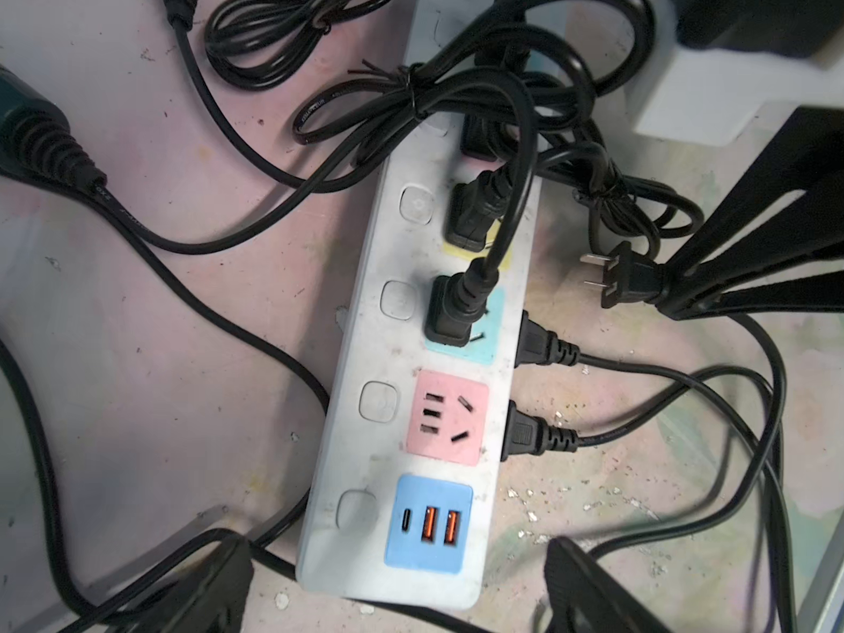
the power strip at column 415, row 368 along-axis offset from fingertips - 6.6cm
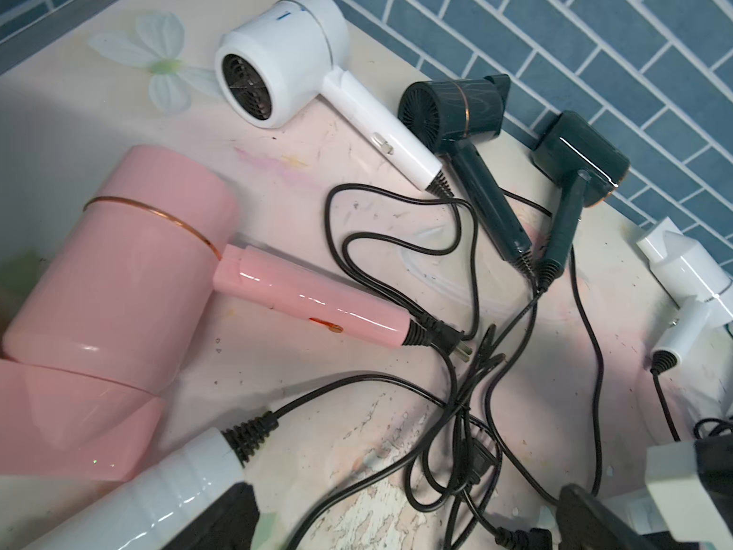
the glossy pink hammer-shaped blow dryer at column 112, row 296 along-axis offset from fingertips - 7.3cm
